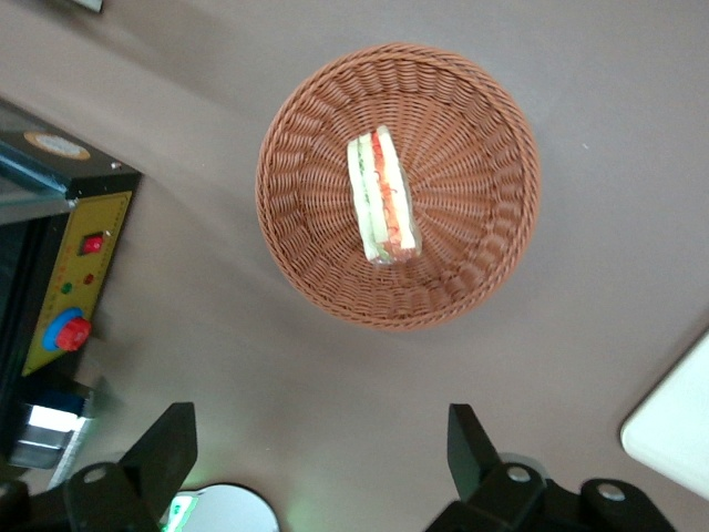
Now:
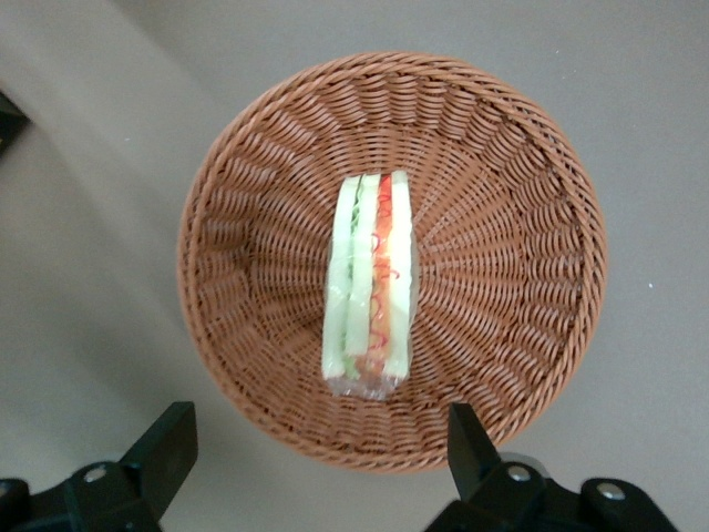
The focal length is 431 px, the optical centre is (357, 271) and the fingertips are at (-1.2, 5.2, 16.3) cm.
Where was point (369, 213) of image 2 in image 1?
[369, 159]
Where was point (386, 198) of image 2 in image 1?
[377, 147]
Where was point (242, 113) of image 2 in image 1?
[272, 123]
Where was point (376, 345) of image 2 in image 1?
[392, 234]
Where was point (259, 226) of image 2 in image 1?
[304, 192]
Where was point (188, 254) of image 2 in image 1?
[267, 222]
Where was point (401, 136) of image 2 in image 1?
[377, 102]
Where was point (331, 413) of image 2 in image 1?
[388, 300]
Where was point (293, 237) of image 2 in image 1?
[327, 193]
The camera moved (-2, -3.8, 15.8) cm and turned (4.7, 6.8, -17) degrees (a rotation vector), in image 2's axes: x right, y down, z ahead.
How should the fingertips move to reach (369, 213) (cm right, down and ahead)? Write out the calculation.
In image 1: (369, 159)
Lens distortion: small
Without the rotation = (369, 159) rotated by (-4.7, -6.8, 17) degrees = (345, 196)
Disparity in x = 345 - 369 = -24 px
Pixels from centre = 345 - 357 = -12 px
Depth = (focal length · move right - pixels from centre · move ahead) / disparity = (431 · (-2) - (-12) · 15.8) / (-24) = (-862 - (-189.6)) / (-24) = -672.4 / (-24) = 28.0 cm
Right of the camera = (x - centre x) · depth / focal length = (369 - 357) · 28.0 / 431 = 0.8 cm
Down from the camera = (y - centre y) · depth / focal length = (213 - 271) · 28.0 / 431 = -3.8 cm
From the fingertips = (right, down, depth) - fingertips = (0.8, -3.8, 28.0) - (-1.2, 5.2, 16.3) = (2.0, -9.0, 11.7) cm
Would closing now pinch that exact spot? no
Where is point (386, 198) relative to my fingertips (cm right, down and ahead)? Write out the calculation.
In image 1: (377, 147)
Lens distortion: small
Without the rotation = (377, 147) rotated by (-4.7, -6.8, 17) degrees = (356, 188)
Disparity in x = 356 - 386 = -30 px
Pixels from centre = 356 - 357 = -1 px
Depth = (focal length · move right - pixels from centre · move ahead) / disparity = (431 · (-2) - (-1) · 15.8) / (-30) = (-862 - (-15.8)) / (-30) = -846.2 / (-30) = 28.2 cm
Right of the camera = (x - centre x) · depth / focal length = (386 - 357) · 28.2 / 431 = 1.9 cm
Down from the camera = (y - centre y) · depth / focal length = (198 - 271) · 28.2 / 431 = -4.8 cm
From the fingertips = (right, down, depth) - fingertips = (1.9, -4.8, 28.2) - (-1.2, 5.2, 16.3) = (3.1, -10.0, 11.9) cm
Would closing now pinch that exact spot? no
